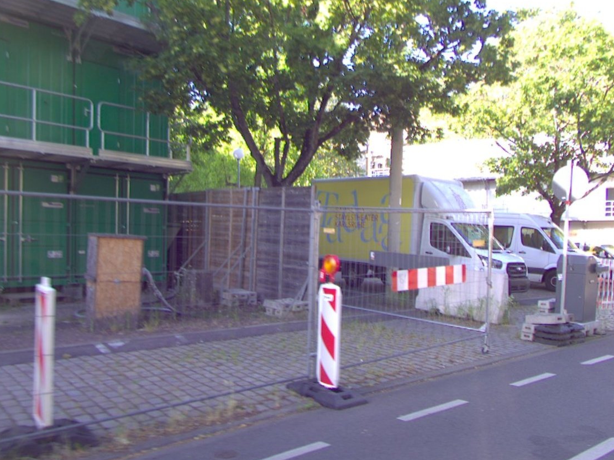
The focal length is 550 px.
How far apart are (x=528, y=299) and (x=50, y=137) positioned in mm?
12794

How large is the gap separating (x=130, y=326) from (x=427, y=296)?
21.8 feet

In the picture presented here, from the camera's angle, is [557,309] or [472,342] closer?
[472,342]

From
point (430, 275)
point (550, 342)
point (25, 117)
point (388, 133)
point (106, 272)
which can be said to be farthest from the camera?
point (388, 133)

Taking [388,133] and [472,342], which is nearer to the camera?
[472,342]

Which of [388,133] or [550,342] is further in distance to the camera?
[388,133]

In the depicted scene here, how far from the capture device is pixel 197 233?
561 inches

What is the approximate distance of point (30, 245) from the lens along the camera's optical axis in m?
11.2

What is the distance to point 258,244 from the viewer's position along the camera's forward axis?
39.9 ft

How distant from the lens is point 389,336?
9111 millimetres

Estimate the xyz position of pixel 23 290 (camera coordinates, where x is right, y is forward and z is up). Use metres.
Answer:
(-6.63, 12.45, -1.36)

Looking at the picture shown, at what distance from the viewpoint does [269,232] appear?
1191 centimetres

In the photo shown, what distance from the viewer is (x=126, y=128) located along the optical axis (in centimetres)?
1281

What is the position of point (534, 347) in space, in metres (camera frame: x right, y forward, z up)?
(3.55, 8.76, -1.78)

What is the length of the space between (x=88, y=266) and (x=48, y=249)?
3.39 m

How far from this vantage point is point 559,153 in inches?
864

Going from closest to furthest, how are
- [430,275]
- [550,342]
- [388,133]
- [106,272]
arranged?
[430,275] → [106,272] → [550,342] → [388,133]

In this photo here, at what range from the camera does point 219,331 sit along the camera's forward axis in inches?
346

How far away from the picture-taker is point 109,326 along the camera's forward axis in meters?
8.44

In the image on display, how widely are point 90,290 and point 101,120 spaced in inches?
205

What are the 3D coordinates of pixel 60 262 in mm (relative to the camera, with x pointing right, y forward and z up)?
(-5388, 11668, -683)

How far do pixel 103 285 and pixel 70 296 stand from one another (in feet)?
10.6

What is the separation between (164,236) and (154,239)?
0.28 m
